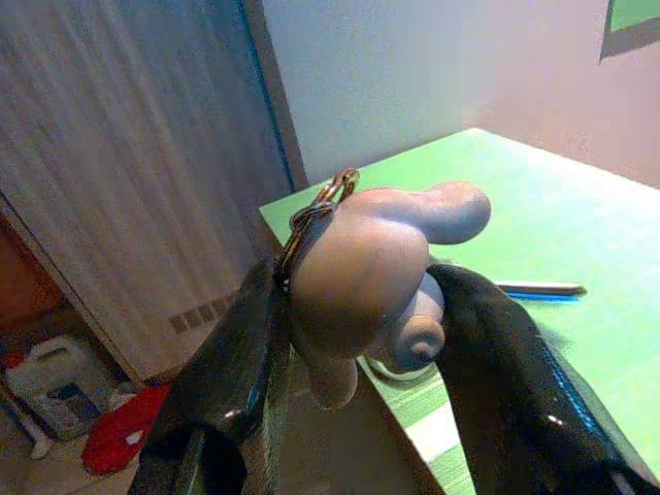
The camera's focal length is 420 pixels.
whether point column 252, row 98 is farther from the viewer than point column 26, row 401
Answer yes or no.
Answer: No
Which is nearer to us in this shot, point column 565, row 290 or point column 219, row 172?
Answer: Point column 565, row 290
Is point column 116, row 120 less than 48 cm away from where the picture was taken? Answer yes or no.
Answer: No
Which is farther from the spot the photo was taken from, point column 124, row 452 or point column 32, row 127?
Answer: Point column 124, row 452
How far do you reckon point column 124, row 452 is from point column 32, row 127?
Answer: 68.8 cm
